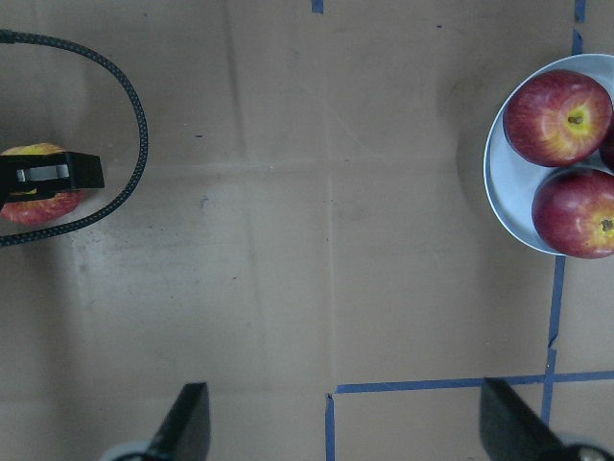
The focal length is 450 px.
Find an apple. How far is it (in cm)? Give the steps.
Pixel: (557, 117)
Edge pixels: (524, 83), (592, 151)
Span in pixels = sqrt((592 - 524)^2 + (151 - 83)^2) = 96 px
Real span: about 7.6 cm
Depth = focal length * real span / span in pixels = 450 * 7.6 / 96 = 35.6 cm
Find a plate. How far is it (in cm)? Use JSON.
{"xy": [512, 180], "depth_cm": 41.9}
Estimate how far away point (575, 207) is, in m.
0.368
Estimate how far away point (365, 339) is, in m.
0.458
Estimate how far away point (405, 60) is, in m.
0.400
